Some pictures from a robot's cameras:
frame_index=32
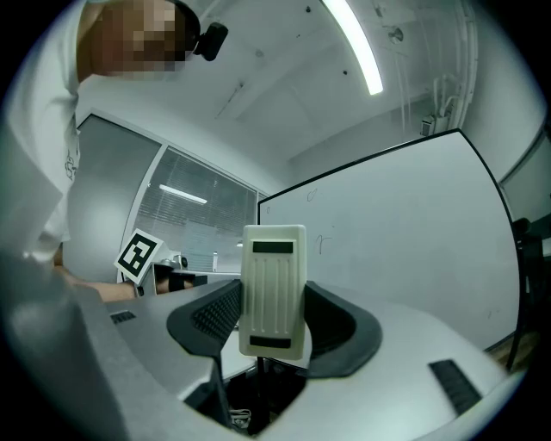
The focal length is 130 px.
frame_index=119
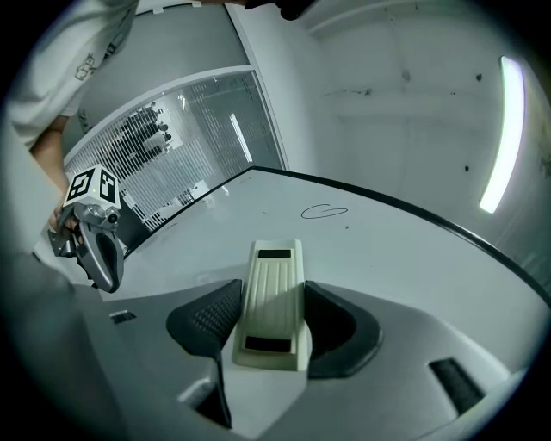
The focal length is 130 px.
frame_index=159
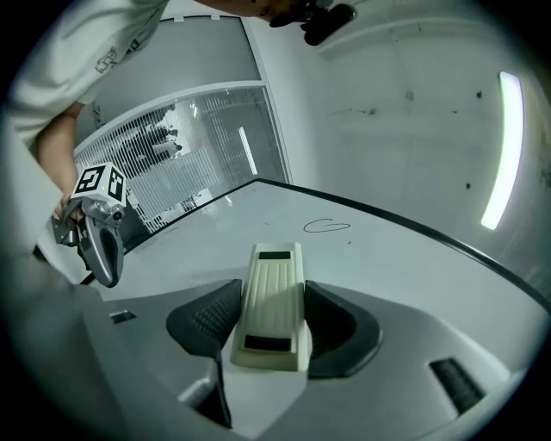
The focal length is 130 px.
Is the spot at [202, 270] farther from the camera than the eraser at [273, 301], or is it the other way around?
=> the spot at [202, 270]
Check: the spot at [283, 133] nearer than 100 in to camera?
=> yes
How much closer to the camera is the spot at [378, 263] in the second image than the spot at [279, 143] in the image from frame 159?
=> 42.4 in
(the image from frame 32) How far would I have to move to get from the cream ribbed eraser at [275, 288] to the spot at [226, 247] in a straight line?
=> 54.0 in
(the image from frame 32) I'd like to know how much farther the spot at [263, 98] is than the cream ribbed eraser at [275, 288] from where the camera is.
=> 61.4 in
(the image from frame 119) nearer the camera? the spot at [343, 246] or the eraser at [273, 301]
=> the eraser at [273, 301]
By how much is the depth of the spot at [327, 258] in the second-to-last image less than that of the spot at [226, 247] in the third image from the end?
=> 46.8 in
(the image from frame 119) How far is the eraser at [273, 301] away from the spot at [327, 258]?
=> 3.3 in
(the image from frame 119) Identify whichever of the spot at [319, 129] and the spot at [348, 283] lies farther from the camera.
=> the spot at [319, 129]
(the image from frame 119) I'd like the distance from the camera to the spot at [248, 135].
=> 40.3 in
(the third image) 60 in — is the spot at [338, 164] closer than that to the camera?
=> no
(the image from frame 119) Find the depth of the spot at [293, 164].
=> 56.4 in
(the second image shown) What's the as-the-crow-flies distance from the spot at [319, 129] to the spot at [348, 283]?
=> 74.2 in
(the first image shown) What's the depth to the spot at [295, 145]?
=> 103.4 in
